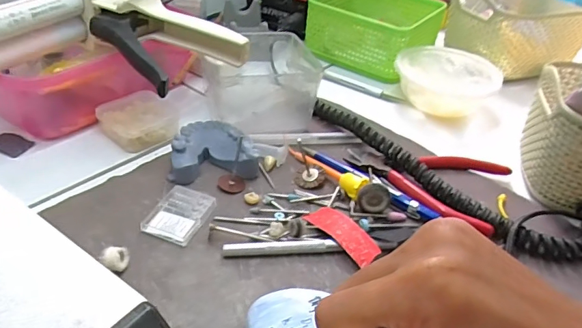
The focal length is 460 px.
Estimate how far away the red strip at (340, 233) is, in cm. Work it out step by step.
Endpoints: (316, 210), (374, 259)
Actual size ≈ 5.2 cm
Apparent size = √((374 - 316)² + (259 - 210)²) = 76 px
Distance = focal length × actual size / apparent size = 460 × 5.2 / 76 = 31.5 cm
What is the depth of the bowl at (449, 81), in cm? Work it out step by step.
Endpoints: (394, 63), (503, 80)
Actual size ≈ 11.5 cm
Apparent size = √((503 - 394)² + (80 - 63)²) = 110 px
Distance = focal length × actual size / apparent size = 460 × 11.5 / 110 = 48.1 cm
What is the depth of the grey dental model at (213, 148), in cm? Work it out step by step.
Endpoints: (171, 152), (256, 152)
Actual size ≈ 6.8 cm
Apparent size = 256 - 171 = 85 px
Distance = focal length × actual size / apparent size = 460 × 6.8 / 85 = 36.8 cm
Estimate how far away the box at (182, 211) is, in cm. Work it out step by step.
Endpoints: (140, 229), (215, 198)
Actual size ≈ 5.7 cm
Apparent size = √((215 - 140)² + (229 - 198)²) = 81 px
Distance = focal length × actual size / apparent size = 460 × 5.7 / 81 = 32.4 cm
